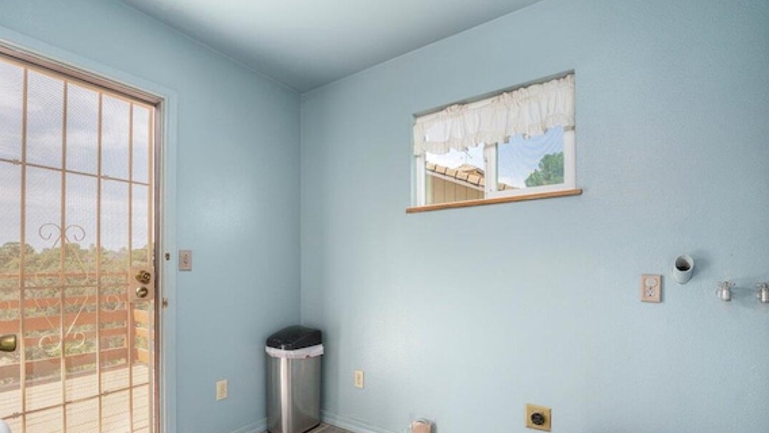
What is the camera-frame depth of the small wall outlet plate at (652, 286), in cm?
158.2
